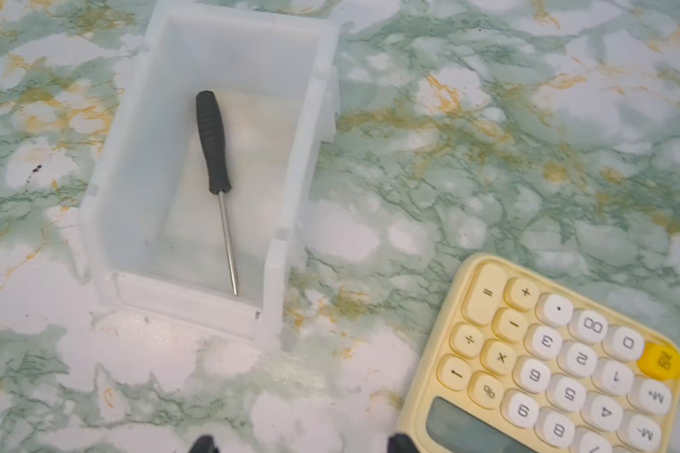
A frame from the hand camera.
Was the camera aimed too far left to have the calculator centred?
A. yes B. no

A. yes

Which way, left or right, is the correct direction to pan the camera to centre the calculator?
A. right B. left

A. right

